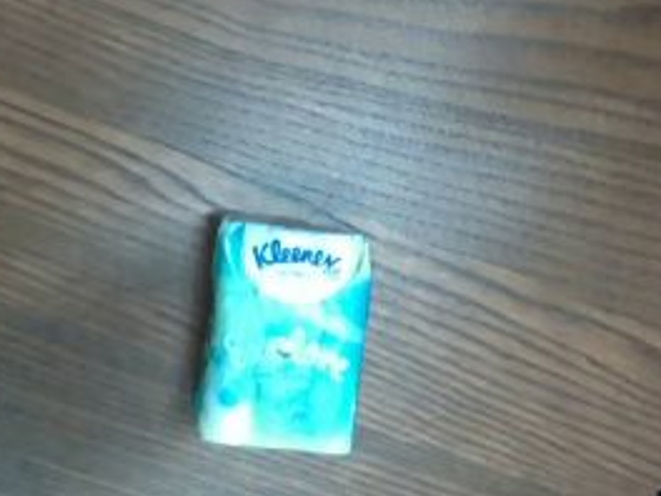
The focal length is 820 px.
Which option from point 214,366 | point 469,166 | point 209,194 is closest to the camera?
point 214,366

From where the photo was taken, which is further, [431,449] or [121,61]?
[431,449]

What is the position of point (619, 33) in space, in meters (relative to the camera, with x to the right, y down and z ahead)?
(0.109, -0.082, 0.320)

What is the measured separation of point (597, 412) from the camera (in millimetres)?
329

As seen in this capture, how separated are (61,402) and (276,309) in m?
0.086

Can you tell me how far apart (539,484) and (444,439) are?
0.142 feet

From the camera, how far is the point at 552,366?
1.059 ft

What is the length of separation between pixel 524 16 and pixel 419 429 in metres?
0.160

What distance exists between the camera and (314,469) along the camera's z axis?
304mm

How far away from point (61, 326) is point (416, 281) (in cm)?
13.0

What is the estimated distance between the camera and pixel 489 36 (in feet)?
1.011

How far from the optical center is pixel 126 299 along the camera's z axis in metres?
0.284

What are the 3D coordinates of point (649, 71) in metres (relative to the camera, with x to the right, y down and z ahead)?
(0.121, -0.068, 0.324)

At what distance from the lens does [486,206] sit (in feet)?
1.025

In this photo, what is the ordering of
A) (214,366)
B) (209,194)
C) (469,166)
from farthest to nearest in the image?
1. (469,166)
2. (209,194)
3. (214,366)

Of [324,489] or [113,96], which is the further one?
[324,489]

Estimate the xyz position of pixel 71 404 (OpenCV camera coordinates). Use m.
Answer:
(-0.092, 0.056, 0.282)

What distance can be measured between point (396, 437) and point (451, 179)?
99mm

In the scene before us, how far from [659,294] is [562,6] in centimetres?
11.8

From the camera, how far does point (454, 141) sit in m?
0.308

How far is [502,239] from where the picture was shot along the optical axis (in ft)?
1.033

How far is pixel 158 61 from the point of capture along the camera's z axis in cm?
28.1
